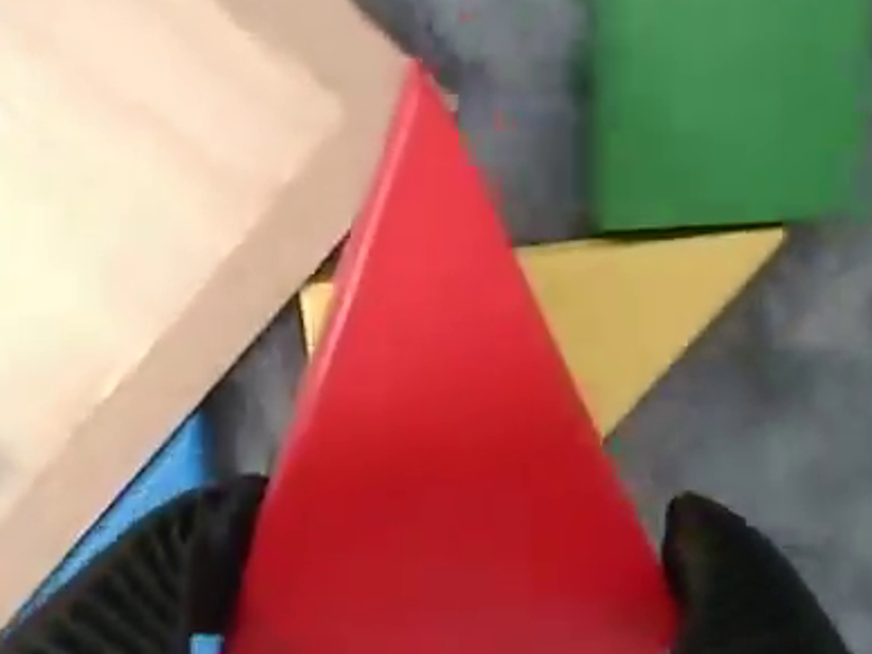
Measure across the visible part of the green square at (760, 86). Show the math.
Physical size ≈ 3.7 cm
Edges: (592, 90), (869, 85)
Apparent size = sqrt((869 - 592)^2 + (90 - 85)^2) = 277 px
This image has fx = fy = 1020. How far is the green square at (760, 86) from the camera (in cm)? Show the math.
Depth = focal length * physical size / apparent size = 1020 * 3.7 / 277 = 13.6 cm
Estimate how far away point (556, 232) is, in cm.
15.2
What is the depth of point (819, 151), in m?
0.138
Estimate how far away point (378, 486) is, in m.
0.111
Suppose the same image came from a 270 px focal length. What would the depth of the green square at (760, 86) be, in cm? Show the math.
Depth = focal length * physical size / apparent size = 270 * 3.7 / 277 = 3.6 cm
